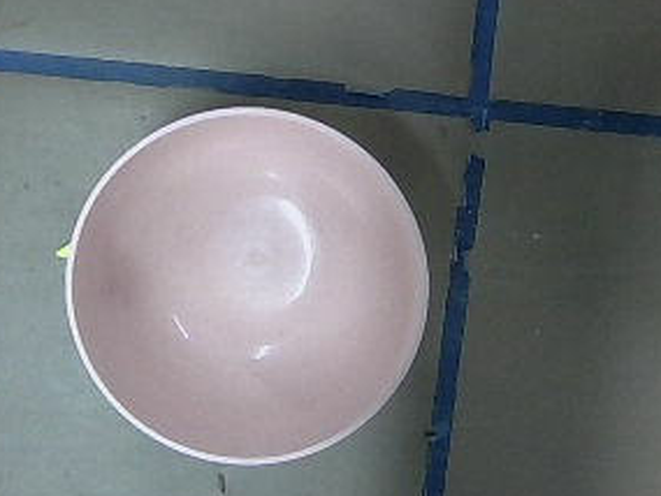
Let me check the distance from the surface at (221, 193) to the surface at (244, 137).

4.1 cm

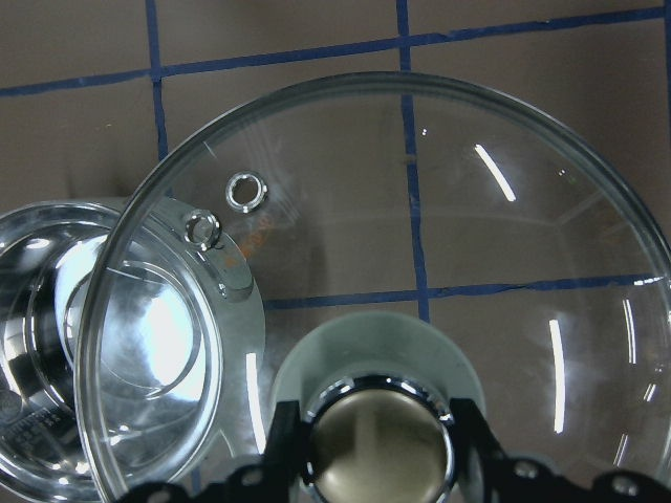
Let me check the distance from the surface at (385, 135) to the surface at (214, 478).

28.1 cm

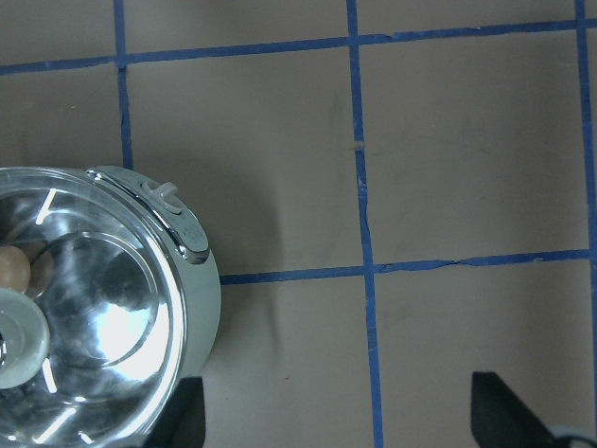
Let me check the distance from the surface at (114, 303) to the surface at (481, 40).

45.0 cm

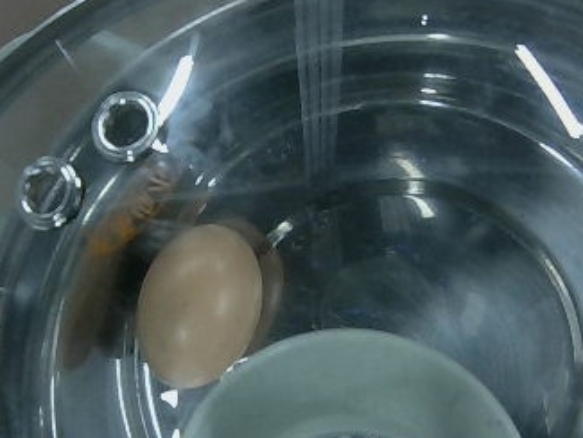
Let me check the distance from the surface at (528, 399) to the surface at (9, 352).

17.7 cm

